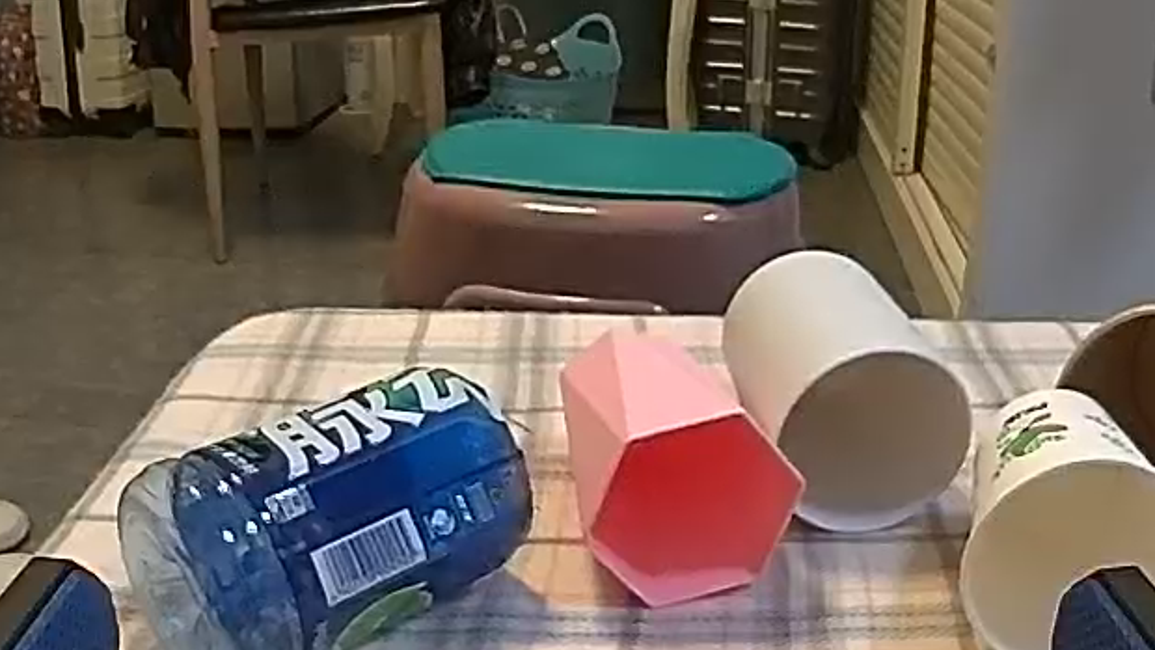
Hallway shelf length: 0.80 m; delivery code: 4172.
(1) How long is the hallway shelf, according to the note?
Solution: 0.80 m
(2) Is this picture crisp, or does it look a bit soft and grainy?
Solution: A bit soft and grainy
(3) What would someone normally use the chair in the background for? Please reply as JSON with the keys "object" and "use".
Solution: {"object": "chair", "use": "sitting on"}
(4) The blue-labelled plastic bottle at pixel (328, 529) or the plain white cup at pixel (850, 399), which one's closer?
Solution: The blue-labelled plastic bottle.
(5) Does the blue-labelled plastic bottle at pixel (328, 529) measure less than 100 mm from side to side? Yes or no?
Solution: Yes.
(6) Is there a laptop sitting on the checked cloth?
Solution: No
